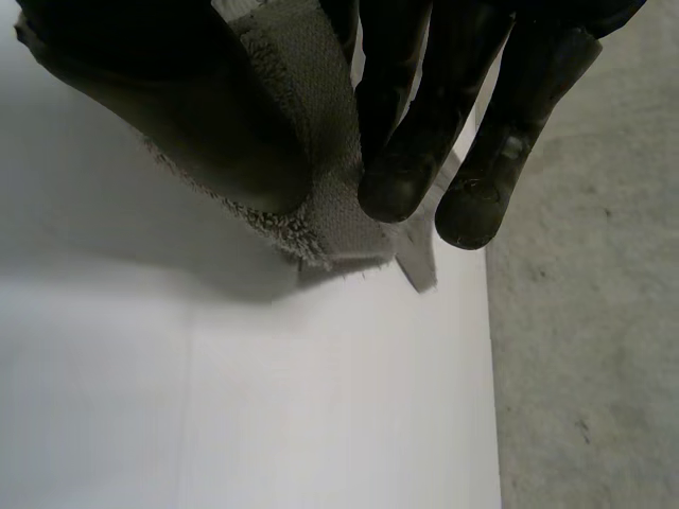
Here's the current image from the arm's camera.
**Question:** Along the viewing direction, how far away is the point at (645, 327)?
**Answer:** ~20 inches

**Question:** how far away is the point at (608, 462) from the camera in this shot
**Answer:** ~20 inches

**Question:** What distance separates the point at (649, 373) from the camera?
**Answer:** ~20 inches

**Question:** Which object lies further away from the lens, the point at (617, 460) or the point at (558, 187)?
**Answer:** the point at (558, 187)

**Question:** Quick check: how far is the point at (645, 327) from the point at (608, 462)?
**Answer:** ~7 inches

